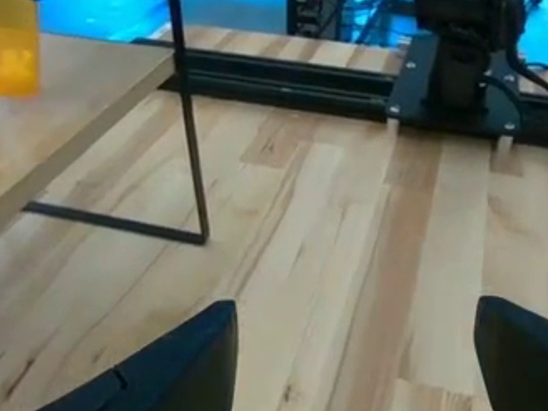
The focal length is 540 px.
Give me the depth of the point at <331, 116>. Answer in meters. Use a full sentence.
The point at <331, 116> appears at a camera distance of 0.556 meters.

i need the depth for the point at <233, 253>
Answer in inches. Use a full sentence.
From where the picture was taken, the point at <233, 253> is about 15.7 inches away.

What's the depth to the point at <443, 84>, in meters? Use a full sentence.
The camera is separated from the point at <443, 84> by 0.508 meters.

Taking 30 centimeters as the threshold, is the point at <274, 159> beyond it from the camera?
Yes

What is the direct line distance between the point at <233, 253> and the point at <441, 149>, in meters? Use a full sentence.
distance from the point at <233, 253> to the point at <441, 149> is roughly 0.230 meters

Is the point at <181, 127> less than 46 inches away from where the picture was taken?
Yes

